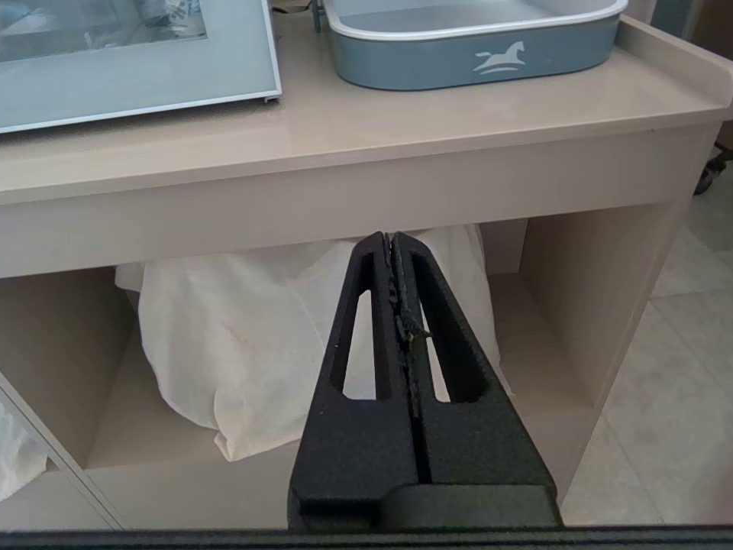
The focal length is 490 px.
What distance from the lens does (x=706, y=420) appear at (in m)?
1.22

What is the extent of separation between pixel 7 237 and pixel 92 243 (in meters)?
0.08

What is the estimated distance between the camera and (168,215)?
47.7 cm

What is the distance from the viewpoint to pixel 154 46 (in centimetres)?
47.6

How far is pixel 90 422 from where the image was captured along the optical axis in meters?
0.79

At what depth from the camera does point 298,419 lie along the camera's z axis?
29.85 inches

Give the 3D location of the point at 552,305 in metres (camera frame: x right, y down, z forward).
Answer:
(0.330, 0.055, 0.897)

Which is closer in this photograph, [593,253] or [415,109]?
[415,109]

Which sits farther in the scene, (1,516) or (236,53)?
(1,516)

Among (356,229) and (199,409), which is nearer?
(356,229)

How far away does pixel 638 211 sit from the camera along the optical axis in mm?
615

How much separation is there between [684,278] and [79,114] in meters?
1.64

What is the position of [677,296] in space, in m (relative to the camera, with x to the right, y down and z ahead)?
(0.915, 0.064, 1.488)

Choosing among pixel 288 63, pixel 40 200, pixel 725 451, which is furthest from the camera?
pixel 725 451

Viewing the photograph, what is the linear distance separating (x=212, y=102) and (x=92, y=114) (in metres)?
0.12

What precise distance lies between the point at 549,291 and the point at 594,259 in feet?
0.59

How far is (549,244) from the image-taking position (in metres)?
0.89

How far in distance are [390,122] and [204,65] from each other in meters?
0.20

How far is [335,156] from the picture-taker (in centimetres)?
45.2

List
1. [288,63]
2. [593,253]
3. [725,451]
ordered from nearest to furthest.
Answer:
[288,63], [593,253], [725,451]

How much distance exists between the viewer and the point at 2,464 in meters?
0.74

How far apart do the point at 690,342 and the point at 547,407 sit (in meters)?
0.82

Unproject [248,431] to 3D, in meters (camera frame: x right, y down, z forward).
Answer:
(-0.182, 0.239, 0.754)
